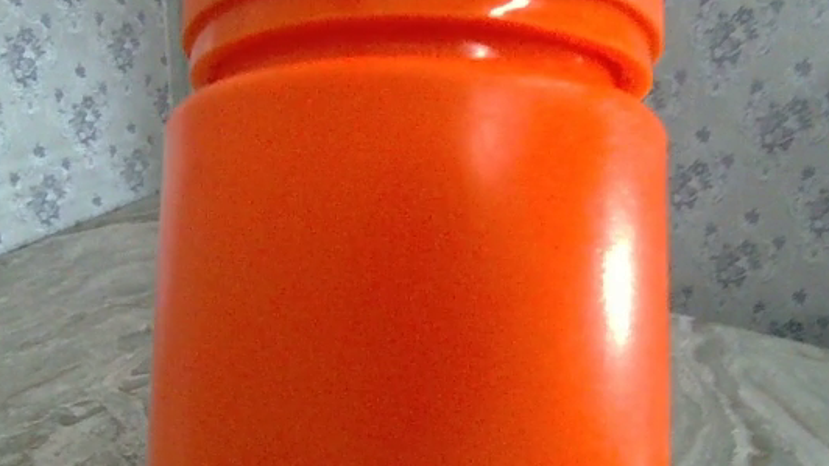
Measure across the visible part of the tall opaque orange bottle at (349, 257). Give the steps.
Actual size ≈ 4.7 cm
Endpoints: (161, 257), (666, 257)
Apparent size = 666 - 161 = 505 px
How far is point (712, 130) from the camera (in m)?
0.529
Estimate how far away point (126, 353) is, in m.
0.417
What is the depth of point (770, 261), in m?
0.549
